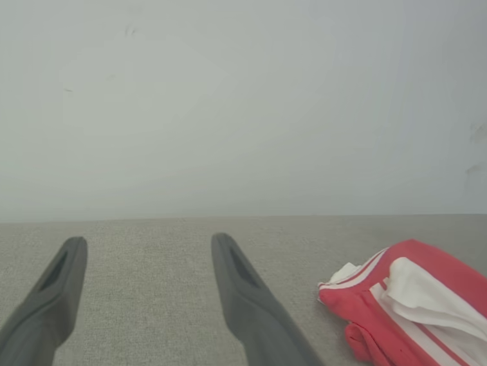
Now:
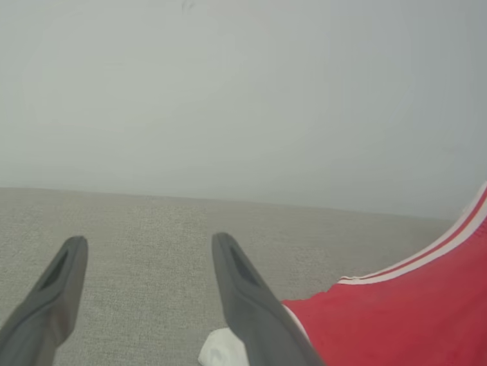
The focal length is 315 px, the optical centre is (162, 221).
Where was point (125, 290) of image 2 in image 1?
[86, 326]
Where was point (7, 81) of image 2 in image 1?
out of view
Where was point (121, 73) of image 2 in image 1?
[71, 98]
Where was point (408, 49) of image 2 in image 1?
[344, 56]
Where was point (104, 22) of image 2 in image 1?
[48, 50]
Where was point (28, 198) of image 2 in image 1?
out of view
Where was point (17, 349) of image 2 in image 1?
on the gripper
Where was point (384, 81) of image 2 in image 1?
[325, 87]
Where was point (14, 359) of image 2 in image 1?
on the gripper
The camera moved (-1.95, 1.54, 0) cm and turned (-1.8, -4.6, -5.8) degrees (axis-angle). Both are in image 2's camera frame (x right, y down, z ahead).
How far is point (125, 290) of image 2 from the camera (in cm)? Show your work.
Same point in image 1: (86, 326)
Lens distortion: small
Corrected for the turn = (86, 326) rotated by (1.8, 4.6, 5.8) degrees = (103, 307)
Shift in x = 103 − 125 = -22 px
Pixels from centre = 103 − 162 = -59 px
Depth = (focal length × move right − pixels from centre × move ahead) / shift = (315 × (-1.95) − (-59) × 0) / (-22) = (-614.25 − 0) / (-22) = -614.25 / (-22) = 27.9 cm
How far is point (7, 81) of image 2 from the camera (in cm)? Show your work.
Same point in image 1: out of view, so can't triangulate
Depth by eye ≈ 55.6 cm
